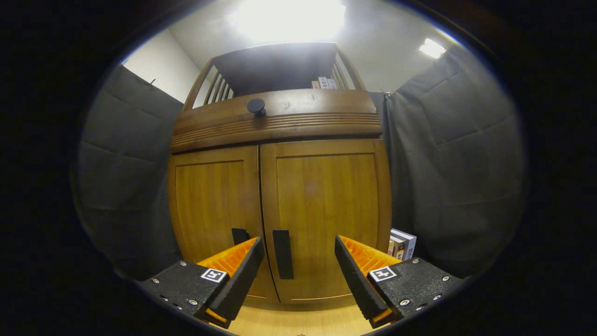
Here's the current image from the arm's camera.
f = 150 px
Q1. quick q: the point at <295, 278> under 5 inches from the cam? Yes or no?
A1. No.

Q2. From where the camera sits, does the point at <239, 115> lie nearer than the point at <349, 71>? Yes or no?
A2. Yes.

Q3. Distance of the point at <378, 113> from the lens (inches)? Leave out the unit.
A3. 39.8

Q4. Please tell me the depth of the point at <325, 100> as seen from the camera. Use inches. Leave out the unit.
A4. 12.6

